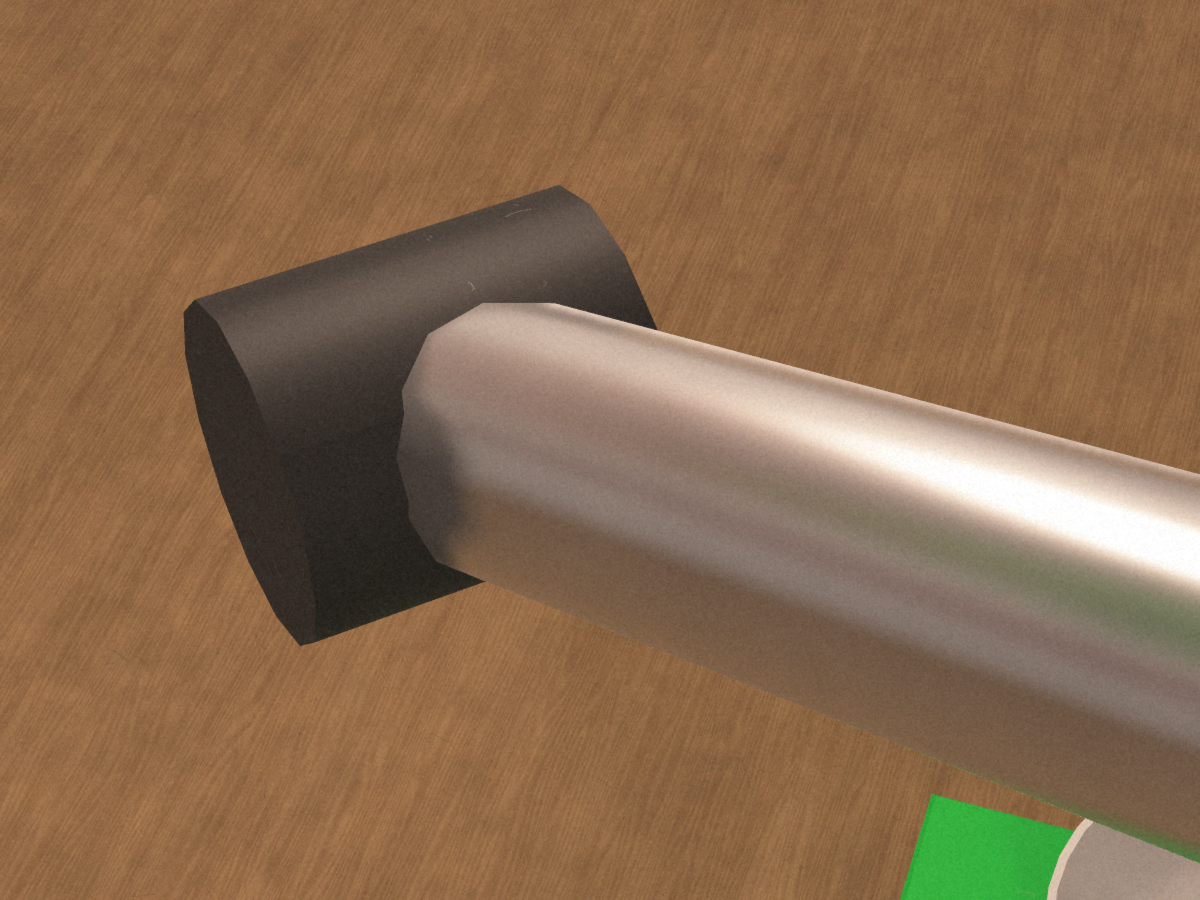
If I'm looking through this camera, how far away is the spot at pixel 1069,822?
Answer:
Around 6.7ft
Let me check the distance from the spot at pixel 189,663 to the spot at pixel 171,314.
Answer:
Around 1.2ft
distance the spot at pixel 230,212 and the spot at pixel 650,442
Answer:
Around 6.4ft
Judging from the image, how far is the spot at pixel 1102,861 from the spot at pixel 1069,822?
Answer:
Around 3.4ft
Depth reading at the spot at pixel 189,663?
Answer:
Around 7.0ft
